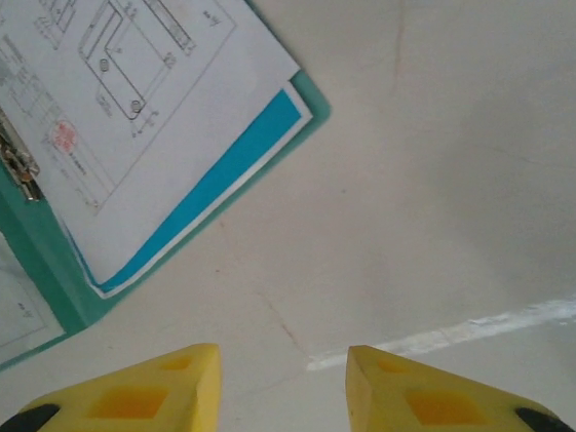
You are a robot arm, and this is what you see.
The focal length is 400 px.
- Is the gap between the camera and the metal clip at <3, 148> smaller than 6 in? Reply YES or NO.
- NO.
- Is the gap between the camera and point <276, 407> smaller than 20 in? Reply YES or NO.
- YES.
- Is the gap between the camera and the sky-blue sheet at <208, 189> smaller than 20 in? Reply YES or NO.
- YES.
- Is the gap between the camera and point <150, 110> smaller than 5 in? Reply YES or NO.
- NO.
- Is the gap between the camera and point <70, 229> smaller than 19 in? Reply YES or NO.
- YES.
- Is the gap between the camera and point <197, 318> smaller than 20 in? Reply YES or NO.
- YES.
